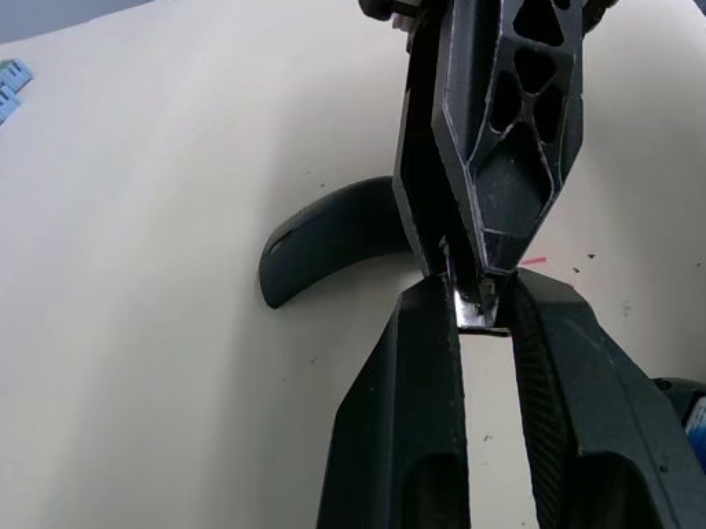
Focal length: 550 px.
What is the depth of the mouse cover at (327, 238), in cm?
26.0
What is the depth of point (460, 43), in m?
0.103
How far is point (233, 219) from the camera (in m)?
0.330
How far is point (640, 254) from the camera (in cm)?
24.1
